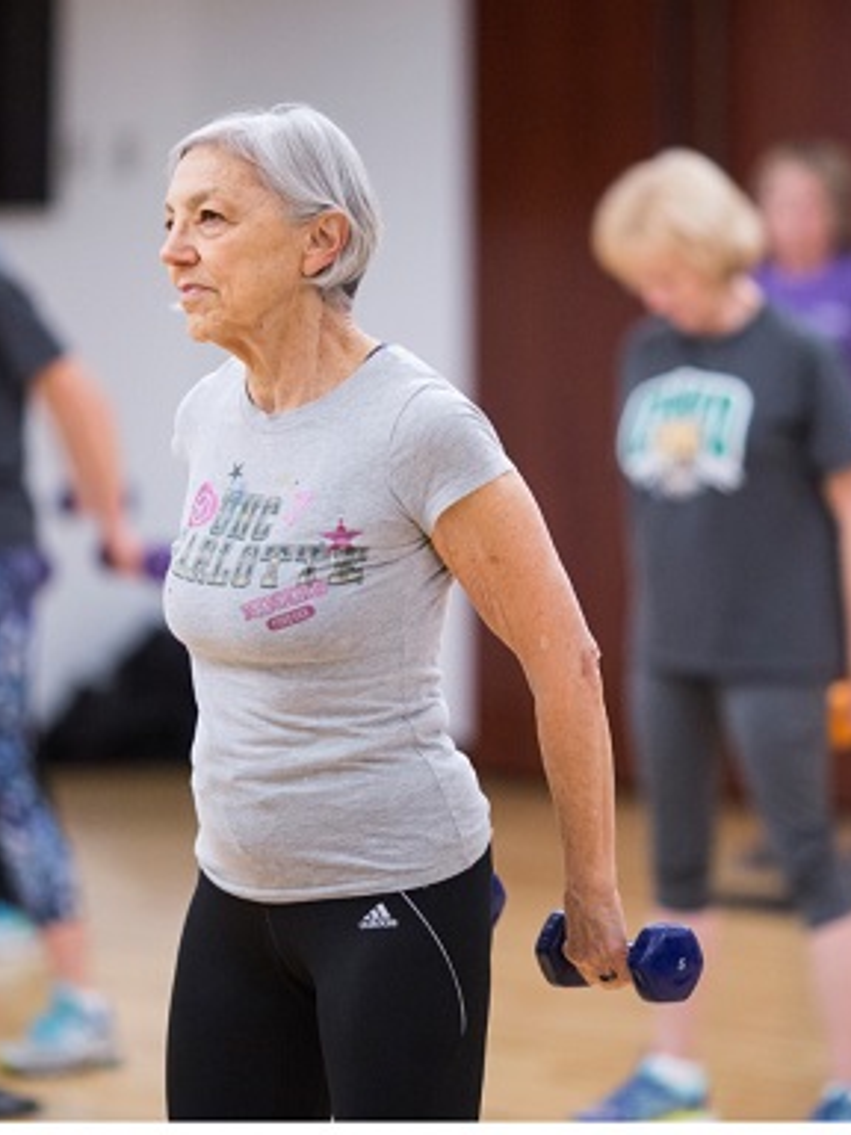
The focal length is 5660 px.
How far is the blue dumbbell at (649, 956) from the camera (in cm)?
522.4
